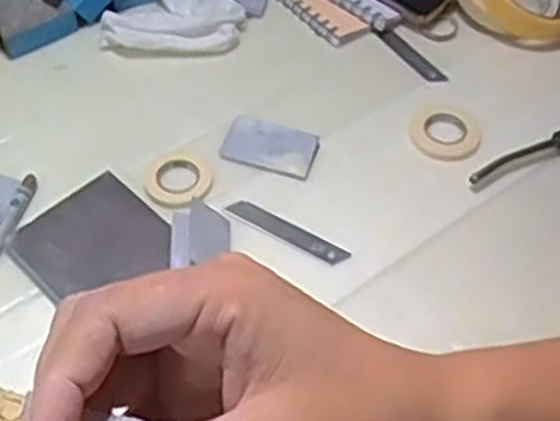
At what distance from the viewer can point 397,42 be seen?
0.750m

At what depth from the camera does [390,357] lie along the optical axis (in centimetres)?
25.0

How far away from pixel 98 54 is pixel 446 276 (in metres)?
0.364

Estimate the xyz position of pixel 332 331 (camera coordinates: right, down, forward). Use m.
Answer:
(0.015, 0.034, 0.238)

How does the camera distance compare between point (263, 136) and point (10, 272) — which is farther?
point (263, 136)

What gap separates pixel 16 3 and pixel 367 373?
0.621m

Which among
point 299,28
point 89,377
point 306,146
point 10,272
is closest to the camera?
point 89,377

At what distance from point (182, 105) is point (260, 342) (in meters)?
0.491

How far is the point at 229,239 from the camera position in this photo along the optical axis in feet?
1.998

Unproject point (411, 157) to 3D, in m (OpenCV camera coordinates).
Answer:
(0.105, -0.043, 0.671)

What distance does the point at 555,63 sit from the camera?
28.99 inches

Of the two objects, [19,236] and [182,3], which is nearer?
[19,236]

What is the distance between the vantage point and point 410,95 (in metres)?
0.710

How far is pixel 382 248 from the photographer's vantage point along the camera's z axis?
0.616 m

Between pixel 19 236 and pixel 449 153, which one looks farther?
pixel 449 153

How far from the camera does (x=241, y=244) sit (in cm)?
61.4

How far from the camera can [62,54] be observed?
2.420 ft

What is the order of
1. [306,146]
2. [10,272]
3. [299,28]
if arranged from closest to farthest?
1. [10,272]
2. [306,146]
3. [299,28]

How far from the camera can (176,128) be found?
67.8 centimetres

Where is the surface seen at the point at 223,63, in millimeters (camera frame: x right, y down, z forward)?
(-50, -130, 726)

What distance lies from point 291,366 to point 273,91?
50.0cm

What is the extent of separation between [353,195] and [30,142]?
26.7cm

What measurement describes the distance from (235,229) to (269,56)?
0.639ft
